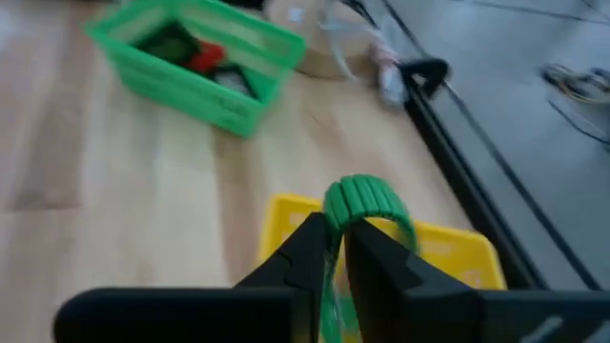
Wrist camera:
How far do the arm's fingertips sit from the yellow basket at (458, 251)? I'd put it at 15.0 centimetres.
